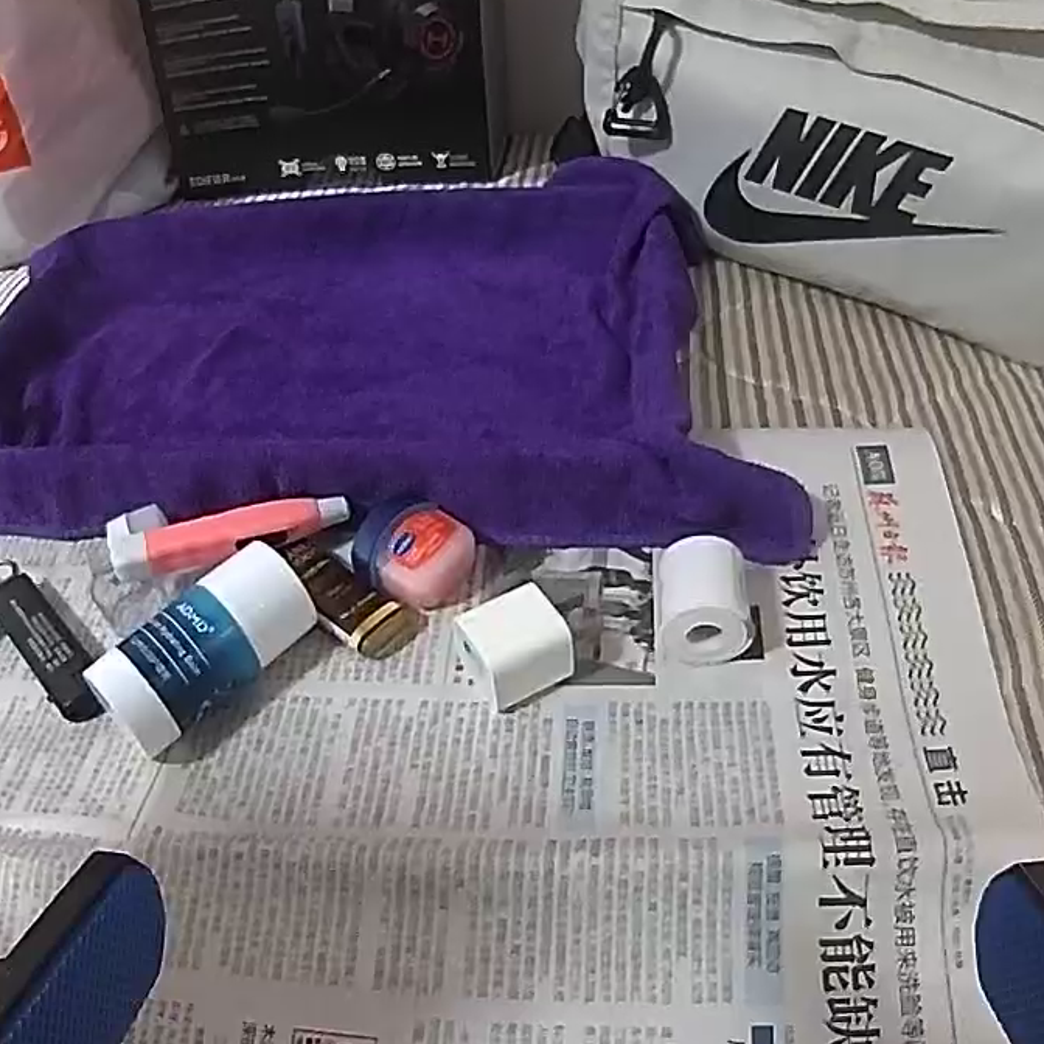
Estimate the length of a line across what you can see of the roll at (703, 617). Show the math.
Physical span ≈ 4.1 cm
Opposite edges: (700, 536), (706, 665)
Span in pixels = √((706 - 700)² + (665 - 536)²) = 129 px
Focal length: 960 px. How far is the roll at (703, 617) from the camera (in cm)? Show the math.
Distance from the camera = focal length · physical span / span in pixels = 960 · 4.1 / 129 = 30.5 cm
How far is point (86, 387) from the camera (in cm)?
41.6
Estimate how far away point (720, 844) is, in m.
0.252
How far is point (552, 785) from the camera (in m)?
0.278
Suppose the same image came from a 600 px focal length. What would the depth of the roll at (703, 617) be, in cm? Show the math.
Distance from the camera = focal length · physical span / span in pixels = 600 · 4.1 / 129 = 19.1 cm
